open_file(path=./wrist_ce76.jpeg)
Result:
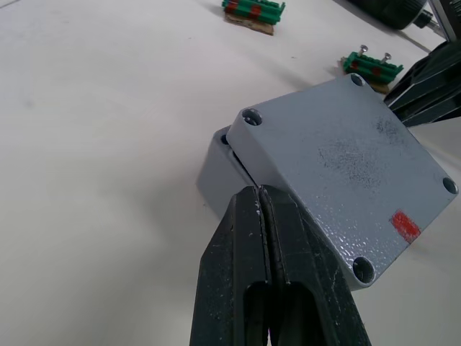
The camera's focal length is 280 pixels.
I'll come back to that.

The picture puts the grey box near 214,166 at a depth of 0.117 metres.
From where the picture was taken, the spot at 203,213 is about 0.137 metres away.
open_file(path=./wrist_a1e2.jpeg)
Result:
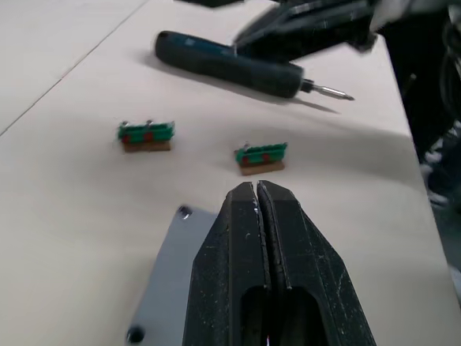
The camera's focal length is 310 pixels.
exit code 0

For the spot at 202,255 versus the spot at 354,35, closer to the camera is the spot at 202,255.
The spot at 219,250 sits 0.066 metres from the camera.
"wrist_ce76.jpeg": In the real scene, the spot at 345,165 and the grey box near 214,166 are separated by 0.051 metres, point to point.
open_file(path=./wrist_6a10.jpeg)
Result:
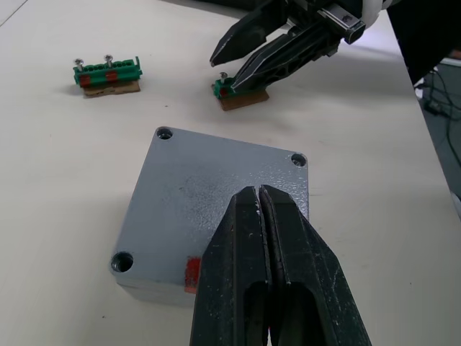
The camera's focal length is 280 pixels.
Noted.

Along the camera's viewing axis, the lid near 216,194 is 0.122 metres out.
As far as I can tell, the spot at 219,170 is 0.129 metres from the camera.
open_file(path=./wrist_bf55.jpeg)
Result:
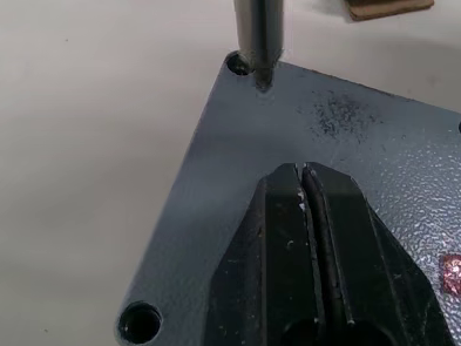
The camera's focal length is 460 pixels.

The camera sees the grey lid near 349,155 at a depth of 0.111 metres.
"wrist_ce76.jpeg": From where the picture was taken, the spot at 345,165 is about 0.106 metres away.
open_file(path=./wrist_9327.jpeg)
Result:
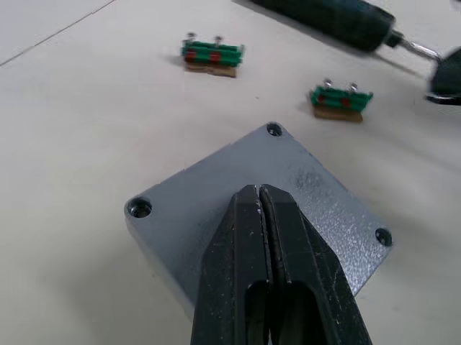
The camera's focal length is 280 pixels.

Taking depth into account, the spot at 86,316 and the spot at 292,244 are 0.104 metres apart.
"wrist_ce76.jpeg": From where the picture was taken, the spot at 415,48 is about 0.294 metres away.
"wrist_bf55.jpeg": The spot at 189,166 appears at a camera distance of 0.110 metres.
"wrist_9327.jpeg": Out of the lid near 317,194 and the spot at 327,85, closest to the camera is the lid near 317,194.
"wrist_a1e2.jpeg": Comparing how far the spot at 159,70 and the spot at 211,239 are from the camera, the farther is the spot at 159,70.
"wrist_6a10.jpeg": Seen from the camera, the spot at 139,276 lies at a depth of 0.102 metres.
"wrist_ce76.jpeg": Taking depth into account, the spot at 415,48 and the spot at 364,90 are 0.227 metres apart.
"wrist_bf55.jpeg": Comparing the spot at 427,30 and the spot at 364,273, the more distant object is the spot at 427,30.
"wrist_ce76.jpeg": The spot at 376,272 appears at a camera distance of 0.090 metres.
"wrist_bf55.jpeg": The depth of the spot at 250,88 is 0.120 metres.
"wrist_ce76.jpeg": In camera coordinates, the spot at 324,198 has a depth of 0.096 metres.
